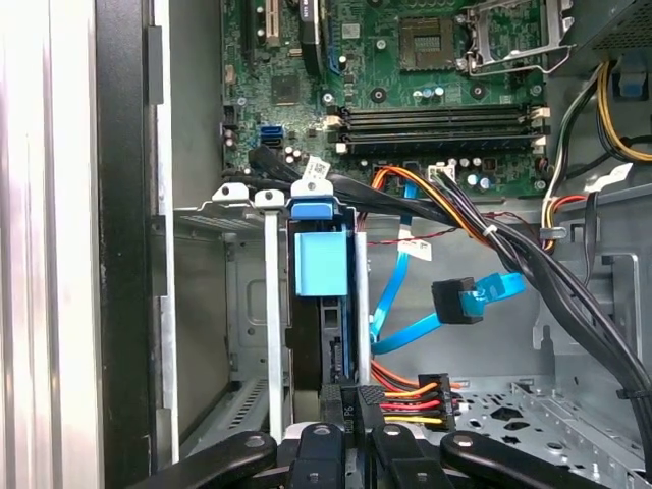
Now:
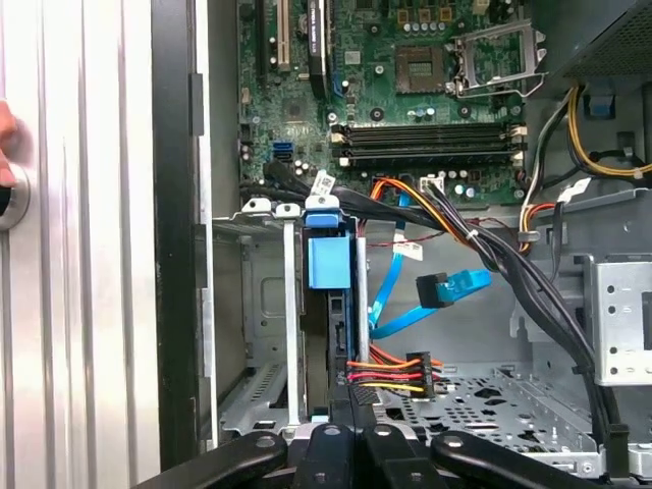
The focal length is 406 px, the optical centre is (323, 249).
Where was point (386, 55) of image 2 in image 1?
[389, 28]
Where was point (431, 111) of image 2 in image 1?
[440, 91]
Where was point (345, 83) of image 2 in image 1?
[343, 58]
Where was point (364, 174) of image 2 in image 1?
[364, 163]
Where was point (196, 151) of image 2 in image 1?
[153, 123]
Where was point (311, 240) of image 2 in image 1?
[298, 236]
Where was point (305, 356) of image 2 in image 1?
[291, 379]
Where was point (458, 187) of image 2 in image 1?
[471, 178]
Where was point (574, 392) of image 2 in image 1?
[608, 414]
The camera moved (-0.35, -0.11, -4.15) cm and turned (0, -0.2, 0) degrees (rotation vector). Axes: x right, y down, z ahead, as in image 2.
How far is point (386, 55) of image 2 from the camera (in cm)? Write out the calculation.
Match in image 1: (389, 28)
Lens distortion: small
With the camera's turn undone = (389, 28) rotated by (0, 0.2, 0) degrees = (390, 28)
Disparity in y = 28 - 55 = -27 px
Pixels from centre = 28 - 249 = -221 px
Depth = (focal length · move down - pixels from centre · move ahead) / disparity = (406 · (-0.11) - (-221) · (-4.15)) / (-27) = (-44.66 - 917.15) / (-27) = -961.81 / (-27) = 35.6 cm
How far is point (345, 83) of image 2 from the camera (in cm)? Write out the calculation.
Match in image 1: (343, 58)
Lens distortion: small
With the camera's turn undone = (343, 58) rotated by (0, 0.2, 0) degrees = (344, 58)
Disparity in y = 58 - 83 = -25 px
Pixels from centre = 58 - 249 = -191 px
Depth = (focal length · move down - pixels from centre · move ahead) / disparity = (406 · (-0.11) - (-191) · (-4.15)) / (-25) = (-44.66 - 792.65) / (-25) = -837.31 / (-25) = 33.5 cm
